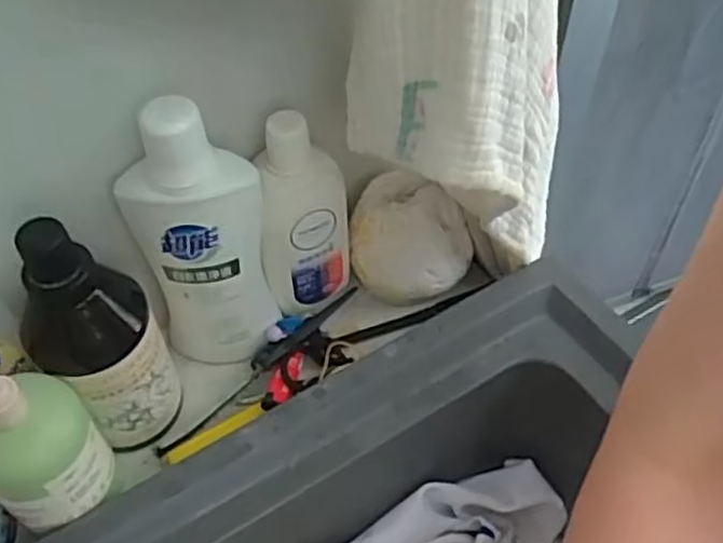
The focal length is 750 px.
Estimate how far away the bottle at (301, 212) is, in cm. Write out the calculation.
Edges: (295, 110), (312, 313)
Real size: about 15.3 cm
Size in pixels = sqrt((312 - 295)^2 + (313 - 110)^2) = 204 px
Distance from the camera = focal length * real size / size in pixels = 750 * 15.3 / 204 = 56.2 cm
